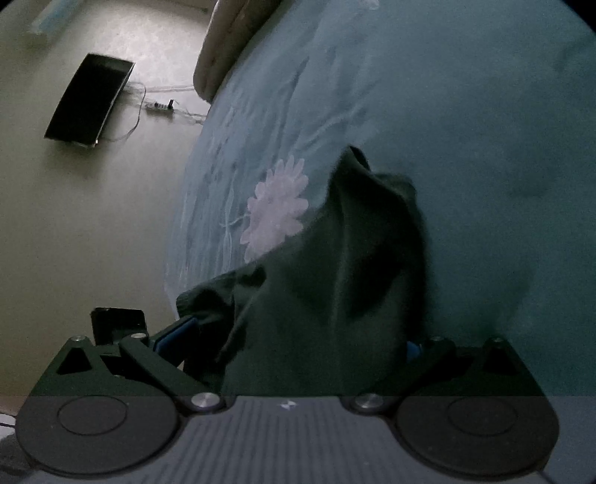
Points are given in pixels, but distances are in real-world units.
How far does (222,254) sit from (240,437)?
0.400 m

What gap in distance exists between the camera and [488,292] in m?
0.094

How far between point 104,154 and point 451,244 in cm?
203.6

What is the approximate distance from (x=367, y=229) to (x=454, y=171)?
2.35 inches

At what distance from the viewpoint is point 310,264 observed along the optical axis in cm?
15.6

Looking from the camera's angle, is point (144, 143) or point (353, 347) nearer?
point (353, 347)

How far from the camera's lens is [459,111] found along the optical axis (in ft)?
0.383

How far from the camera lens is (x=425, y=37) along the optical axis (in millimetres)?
137

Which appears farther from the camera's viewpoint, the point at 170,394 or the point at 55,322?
the point at 55,322

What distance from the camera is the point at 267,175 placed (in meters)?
0.338

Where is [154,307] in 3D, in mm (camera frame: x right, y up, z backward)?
(-892, -354, -1685)

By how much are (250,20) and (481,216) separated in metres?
1.039

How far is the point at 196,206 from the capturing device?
0.741m

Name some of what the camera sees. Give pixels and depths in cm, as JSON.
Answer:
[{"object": "pale floor", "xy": [75, 223], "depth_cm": 141.5}, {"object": "black flat screen", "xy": [89, 101], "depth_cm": 132.7}, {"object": "power strip", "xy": [160, 106], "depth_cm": 165.5}]

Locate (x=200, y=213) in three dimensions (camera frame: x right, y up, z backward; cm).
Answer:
(-21.8, 10.3, -66.9)

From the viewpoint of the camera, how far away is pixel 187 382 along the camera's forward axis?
0.216ft

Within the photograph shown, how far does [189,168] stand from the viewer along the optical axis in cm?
114.7

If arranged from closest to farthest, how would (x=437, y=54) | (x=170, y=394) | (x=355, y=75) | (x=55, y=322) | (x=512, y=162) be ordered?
(x=170, y=394)
(x=512, y=162)
(x=437, y=54)
(x=355, y=75)
(x=55, y=322)
